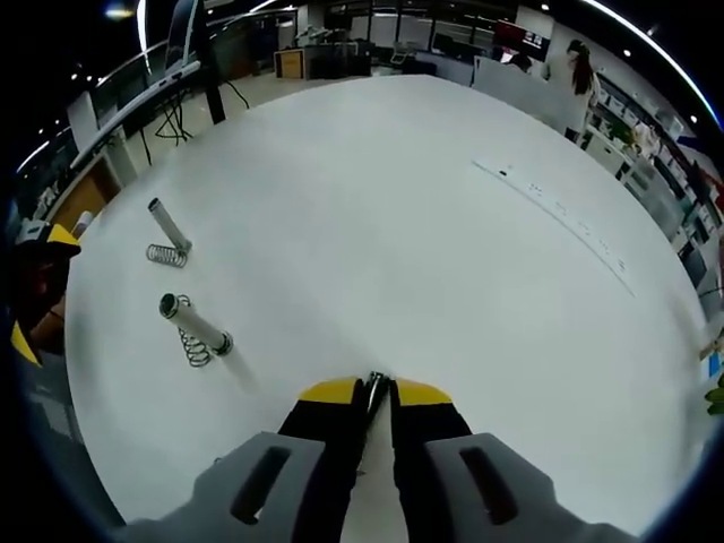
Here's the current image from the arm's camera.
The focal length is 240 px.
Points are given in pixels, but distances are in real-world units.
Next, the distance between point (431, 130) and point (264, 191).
roughly 25.8 centimeters
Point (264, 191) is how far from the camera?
roughly 20.8 centimeters
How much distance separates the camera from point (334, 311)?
roughly 14.7 centimeters
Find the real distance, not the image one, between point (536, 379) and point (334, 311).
roughly 14.6 centimeters
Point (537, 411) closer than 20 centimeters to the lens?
yes
